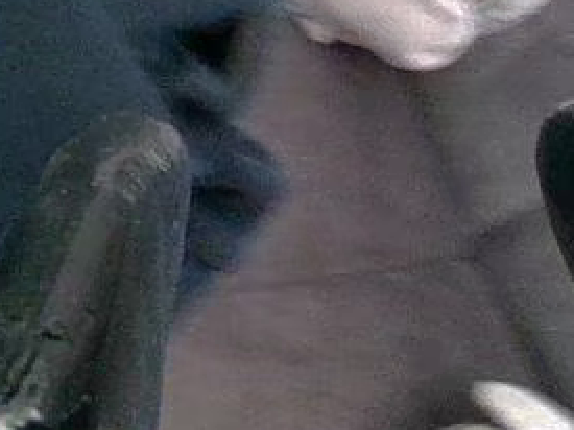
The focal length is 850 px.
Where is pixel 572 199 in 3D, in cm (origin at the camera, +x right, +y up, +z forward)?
(3.2, 0.2, 9.7)

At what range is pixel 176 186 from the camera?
89mm

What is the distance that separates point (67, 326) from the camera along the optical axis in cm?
6.2

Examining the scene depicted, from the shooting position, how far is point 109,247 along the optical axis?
2.74 inches

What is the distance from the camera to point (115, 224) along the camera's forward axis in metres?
0.072

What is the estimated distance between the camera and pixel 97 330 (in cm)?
6.4

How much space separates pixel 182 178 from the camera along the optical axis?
92mm

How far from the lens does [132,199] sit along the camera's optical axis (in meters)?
0.076

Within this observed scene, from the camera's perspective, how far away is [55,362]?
60 mm

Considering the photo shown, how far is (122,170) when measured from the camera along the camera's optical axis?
0.259 ft
